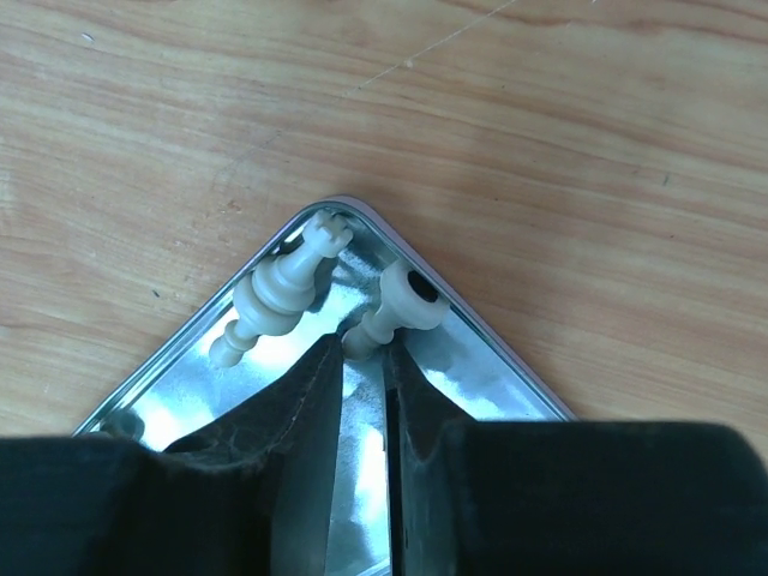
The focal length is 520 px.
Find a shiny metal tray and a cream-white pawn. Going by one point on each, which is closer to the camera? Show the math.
Shiny metal tray: pixel (179, 393), depth: about 17.1 cm
Cream-white pawn: pixel (275, 293), depth: about 13.5 cm
Compare the depths: 13.5 < 17.1
Closer to the camera: cream-white pawn
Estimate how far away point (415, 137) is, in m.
0.128
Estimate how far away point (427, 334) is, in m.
0.149
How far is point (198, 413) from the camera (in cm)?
17.3
